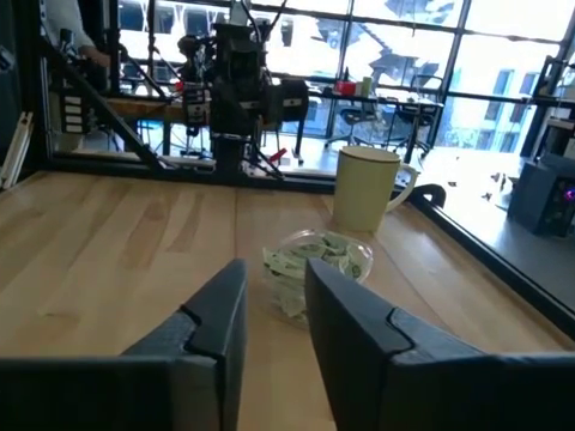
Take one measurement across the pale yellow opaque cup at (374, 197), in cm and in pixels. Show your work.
Real size: about 12.6 cm
Edges: (371, 229), (380, 150)
Apparent size = sqrt((380 - 371)^2 + (229 - 150)^2) = 80 px
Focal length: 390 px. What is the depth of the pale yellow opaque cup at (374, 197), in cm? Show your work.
Distance from the camera = focal length * real size / apparent size = 390 * 12.6 / 80 = 61.4 cm
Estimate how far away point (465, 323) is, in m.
0.405
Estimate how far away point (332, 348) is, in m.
0.085
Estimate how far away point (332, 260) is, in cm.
38.8
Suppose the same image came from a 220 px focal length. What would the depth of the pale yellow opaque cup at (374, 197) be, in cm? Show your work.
Distance from the camera = focal length * real size / apparent size = 220 * 12.6 / 80 = 34.6 cm
